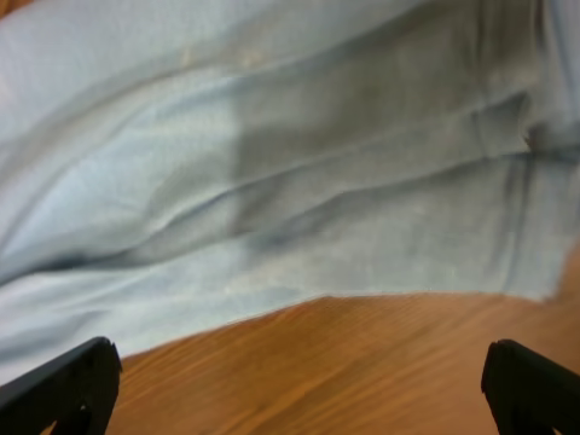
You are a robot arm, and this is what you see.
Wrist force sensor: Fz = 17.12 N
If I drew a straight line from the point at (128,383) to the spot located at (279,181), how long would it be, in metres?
0.214 meters
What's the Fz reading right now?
The wrist force sensor reads 17.12 N on Fz.
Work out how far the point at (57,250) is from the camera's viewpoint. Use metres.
0.227 meters
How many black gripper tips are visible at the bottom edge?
Two
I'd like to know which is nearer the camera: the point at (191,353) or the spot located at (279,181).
the spot located at (279,181)
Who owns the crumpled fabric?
Can't tell from the photo
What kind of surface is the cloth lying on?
A brown wood-look surface
